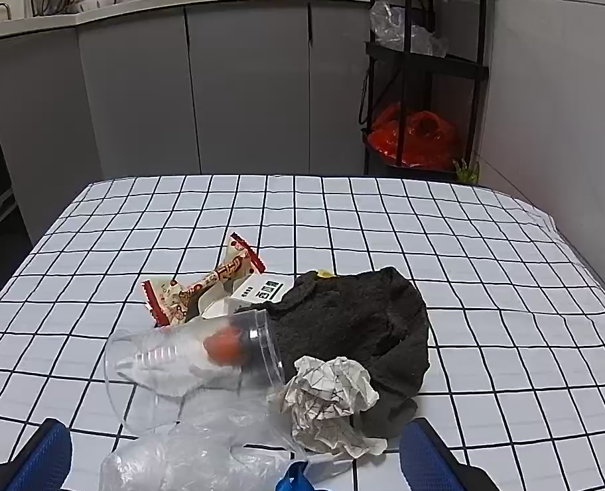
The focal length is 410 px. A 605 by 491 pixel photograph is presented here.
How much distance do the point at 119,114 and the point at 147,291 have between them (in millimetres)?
1118

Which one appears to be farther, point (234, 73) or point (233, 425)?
point (234, 73)

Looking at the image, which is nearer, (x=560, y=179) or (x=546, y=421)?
(x=546, y=421)

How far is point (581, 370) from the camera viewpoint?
295 mm

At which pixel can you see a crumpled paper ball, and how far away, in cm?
[326, 401], 21.5 cm

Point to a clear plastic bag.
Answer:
(194, 476)

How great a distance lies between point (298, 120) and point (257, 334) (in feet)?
3.560

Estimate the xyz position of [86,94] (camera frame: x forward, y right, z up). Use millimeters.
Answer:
(1140, -672, 529)

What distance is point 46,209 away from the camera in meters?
0.935

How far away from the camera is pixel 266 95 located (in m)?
1.204

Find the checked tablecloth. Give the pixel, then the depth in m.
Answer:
(531,331), 0.336 m

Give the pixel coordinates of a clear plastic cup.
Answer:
[194, 362]

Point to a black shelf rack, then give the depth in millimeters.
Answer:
(425, 53), 851 millimeters

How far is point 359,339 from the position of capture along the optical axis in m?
0.272

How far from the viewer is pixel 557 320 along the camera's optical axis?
0.352 metres

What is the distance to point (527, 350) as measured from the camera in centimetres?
31.6

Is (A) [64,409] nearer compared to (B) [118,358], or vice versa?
(A) [64,409]

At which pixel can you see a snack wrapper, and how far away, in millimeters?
(206, 284), 321 millimeters

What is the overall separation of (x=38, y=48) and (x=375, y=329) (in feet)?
3.612

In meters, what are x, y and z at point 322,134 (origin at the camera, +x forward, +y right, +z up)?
(1.273, 0.071, 0.355)

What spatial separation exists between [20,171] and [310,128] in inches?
33.42

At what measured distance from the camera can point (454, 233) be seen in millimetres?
485

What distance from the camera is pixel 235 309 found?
11.96 inches
